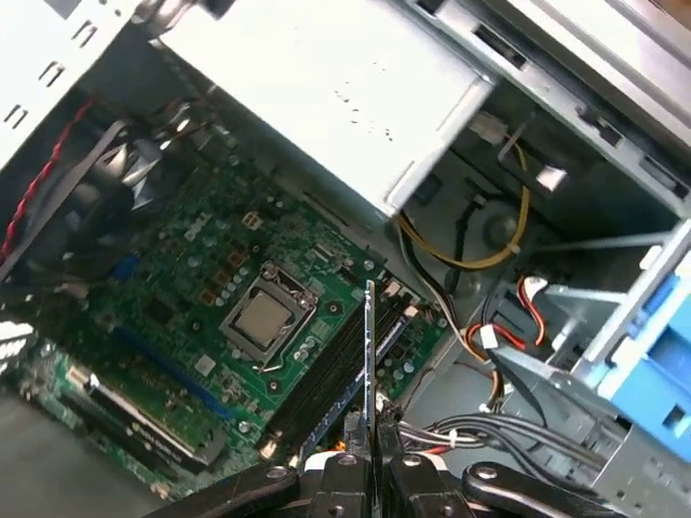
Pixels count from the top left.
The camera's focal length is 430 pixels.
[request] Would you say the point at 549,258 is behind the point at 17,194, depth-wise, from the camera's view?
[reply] Yes
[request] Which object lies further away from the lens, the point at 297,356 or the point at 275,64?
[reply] point at 297,356
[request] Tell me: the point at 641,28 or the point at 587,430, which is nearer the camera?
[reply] point at 641,28
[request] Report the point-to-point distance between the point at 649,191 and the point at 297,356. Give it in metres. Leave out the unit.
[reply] 0.244
